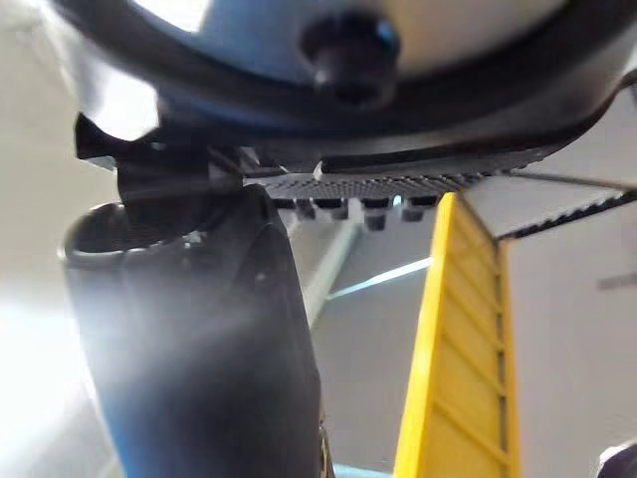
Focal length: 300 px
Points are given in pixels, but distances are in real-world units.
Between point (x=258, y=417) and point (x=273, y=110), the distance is 2.6 in.
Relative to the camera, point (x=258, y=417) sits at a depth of 2.7 in.
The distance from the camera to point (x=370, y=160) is 2.6 in.
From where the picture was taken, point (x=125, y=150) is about 2.5 in away.
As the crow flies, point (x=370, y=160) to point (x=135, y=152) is 1.9 in.
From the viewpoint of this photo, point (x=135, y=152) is 2.4 in away.
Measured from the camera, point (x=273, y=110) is 2.2 in away.
